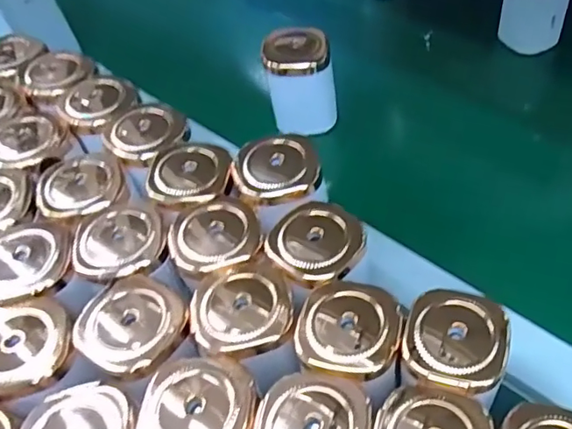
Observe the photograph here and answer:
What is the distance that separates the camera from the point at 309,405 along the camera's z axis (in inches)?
11.87

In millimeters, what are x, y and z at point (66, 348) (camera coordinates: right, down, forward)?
(-113, 71, 311)

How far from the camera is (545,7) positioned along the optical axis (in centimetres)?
49.3

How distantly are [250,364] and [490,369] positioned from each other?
12.3 cm

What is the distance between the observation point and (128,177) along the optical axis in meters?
0.395

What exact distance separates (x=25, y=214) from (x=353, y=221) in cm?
21.1

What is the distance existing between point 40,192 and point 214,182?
115 mm

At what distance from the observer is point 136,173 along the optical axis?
400 mm

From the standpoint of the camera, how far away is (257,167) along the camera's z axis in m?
0.363

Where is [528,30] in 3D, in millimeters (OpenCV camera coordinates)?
(242, -183, 515)

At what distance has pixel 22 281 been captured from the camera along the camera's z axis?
1.240 feet

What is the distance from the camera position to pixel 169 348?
0.304 metres

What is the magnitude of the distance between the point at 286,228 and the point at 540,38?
0.362 m

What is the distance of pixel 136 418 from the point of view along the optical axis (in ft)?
0.902

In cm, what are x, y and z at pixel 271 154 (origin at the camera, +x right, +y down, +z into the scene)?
(-0.7, -3.8, 36.3)

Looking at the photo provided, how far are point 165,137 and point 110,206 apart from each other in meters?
0.065

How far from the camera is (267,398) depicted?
268 mm
